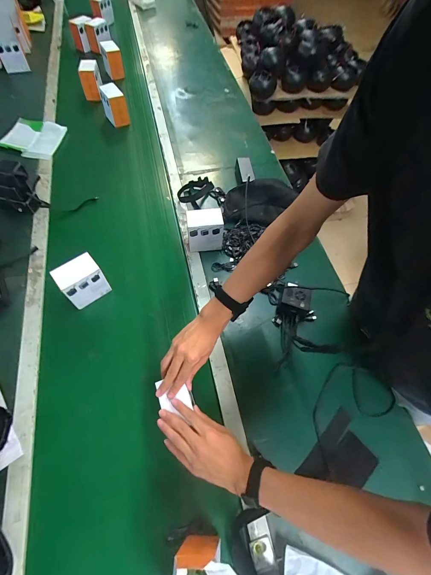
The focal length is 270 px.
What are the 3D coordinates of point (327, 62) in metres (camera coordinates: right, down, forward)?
(0.539, -1.083, 1.295)

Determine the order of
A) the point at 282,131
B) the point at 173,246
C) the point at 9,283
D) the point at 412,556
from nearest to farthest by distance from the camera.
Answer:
the point at 412,556 → the point at 9,283 → the point at 173,246 → the point at 282,131

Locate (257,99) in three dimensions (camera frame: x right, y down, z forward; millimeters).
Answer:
(203, -906, 1301)

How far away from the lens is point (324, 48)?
1.28m

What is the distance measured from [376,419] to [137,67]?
1.83m

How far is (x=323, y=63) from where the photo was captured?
1.29 metres

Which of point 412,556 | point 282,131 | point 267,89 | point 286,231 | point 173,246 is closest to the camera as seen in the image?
point 412,556

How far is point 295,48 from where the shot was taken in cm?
124.3

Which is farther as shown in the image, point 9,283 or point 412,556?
point 9,283

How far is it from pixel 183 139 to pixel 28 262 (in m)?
0.73

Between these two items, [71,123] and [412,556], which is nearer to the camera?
[412,556]

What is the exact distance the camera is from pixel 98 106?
1110 mm

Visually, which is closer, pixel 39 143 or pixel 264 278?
pixel 264 278

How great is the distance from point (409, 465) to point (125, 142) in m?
1.46

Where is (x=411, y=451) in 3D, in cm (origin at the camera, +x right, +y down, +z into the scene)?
(42.1, 35.1, 57.8)

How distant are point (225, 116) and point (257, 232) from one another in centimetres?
67.4

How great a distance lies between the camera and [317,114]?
140.6 centimetres

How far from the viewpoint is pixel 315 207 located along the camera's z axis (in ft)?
1.40

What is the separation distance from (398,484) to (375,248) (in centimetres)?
51.1

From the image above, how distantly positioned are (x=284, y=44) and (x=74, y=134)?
3.410 ft

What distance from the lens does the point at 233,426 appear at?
0.59m

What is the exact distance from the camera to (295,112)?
1.38 meters

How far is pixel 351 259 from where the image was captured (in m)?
1.61
